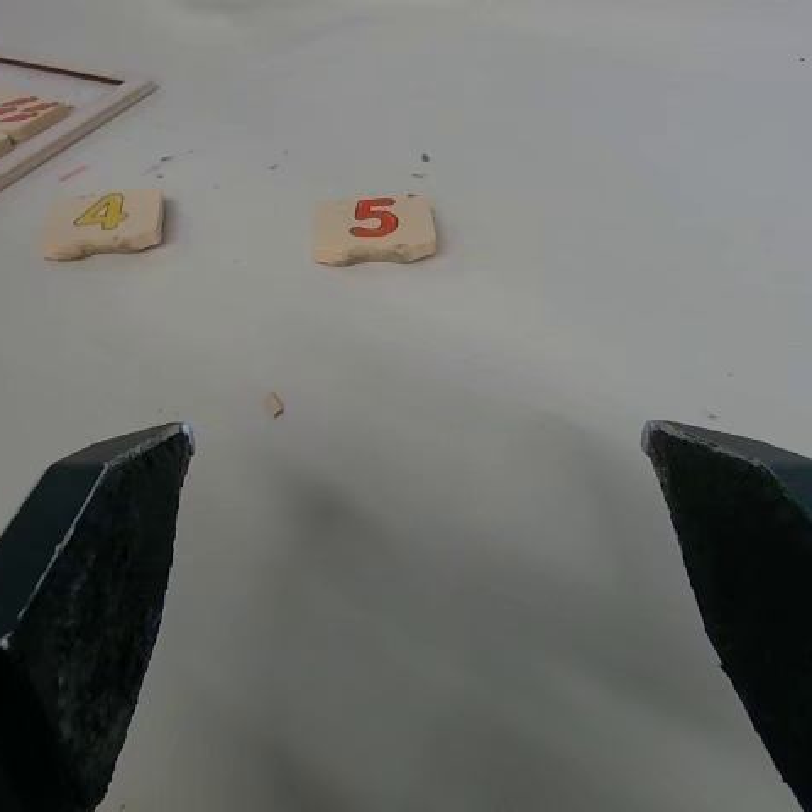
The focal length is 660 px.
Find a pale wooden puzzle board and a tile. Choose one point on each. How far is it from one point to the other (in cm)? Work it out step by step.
Pale wooden puzzle board: pixel (97, 97), depth ≈ 26.0 cm
Tile: pixel (373, 229), depth ≈ 18.9 cm
Gap in the image plane ≈ 13.1 cm
Depth gap = 26.0 - 18.9 = 7.1 cm
Straight-line distance = √(gap in the image plane² + depth gap²) = √(13.1² + 7.1²) = 14.9 cm
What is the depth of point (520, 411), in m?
0.145
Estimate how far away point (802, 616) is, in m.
0.067
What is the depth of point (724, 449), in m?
0.081
